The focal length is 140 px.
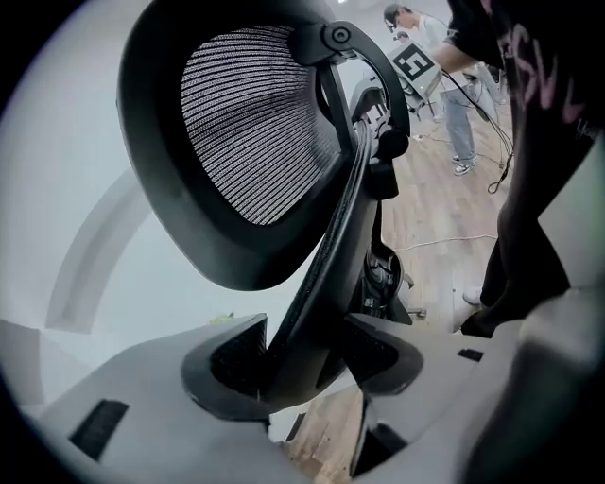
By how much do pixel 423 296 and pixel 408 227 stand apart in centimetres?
57.5

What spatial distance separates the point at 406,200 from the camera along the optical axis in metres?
1.175

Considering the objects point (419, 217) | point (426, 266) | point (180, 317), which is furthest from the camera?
point (419, 217)

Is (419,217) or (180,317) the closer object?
(180,317)

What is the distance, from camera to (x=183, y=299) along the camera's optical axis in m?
0.546

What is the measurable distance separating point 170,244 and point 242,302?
1.499 ft

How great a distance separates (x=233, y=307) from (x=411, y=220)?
4.640 ft

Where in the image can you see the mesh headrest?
[245,131]

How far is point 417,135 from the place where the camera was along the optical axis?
1.557 m

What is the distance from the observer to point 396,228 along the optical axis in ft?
3.618

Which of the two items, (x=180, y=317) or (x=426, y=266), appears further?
(x=426, y=266)

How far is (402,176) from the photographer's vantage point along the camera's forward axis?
1365 mm

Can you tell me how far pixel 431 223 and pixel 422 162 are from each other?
95.8cm

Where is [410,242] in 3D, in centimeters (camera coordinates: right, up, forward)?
(83.1, 0.0, 95.6)

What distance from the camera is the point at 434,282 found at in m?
0.710

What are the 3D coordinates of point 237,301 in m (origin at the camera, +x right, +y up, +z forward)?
(-0.313, -0.280, 0.618)

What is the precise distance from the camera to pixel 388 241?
3.558 feet

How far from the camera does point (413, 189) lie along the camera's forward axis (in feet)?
3.864
